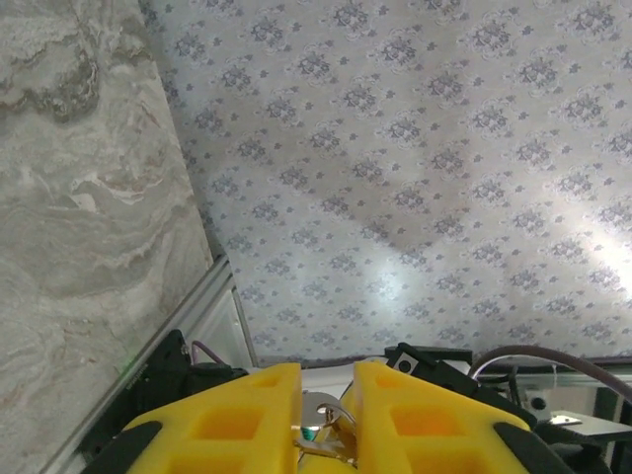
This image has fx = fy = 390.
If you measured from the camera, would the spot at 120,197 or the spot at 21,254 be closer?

the spot at 21,254

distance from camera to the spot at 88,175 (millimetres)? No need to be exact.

about 432 millimeters

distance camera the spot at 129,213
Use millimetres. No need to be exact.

about 496 millimeters

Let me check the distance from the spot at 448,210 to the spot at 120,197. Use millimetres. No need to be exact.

about 501 millimeters

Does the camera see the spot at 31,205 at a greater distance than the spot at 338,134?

no

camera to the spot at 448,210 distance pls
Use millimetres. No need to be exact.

about 655 millimeters

